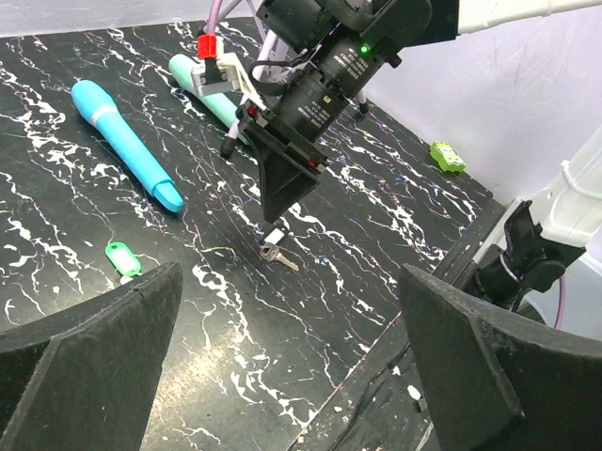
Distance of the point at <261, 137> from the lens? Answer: about 34.7 centimetres
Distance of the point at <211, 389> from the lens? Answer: about 34.3 centimetres
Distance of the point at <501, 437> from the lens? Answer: about 7.7 centimetres
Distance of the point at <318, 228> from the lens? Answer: about 51.6 centimetres
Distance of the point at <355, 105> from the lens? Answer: about 77.4 centimetres
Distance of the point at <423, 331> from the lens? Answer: about 12.1 centimetres
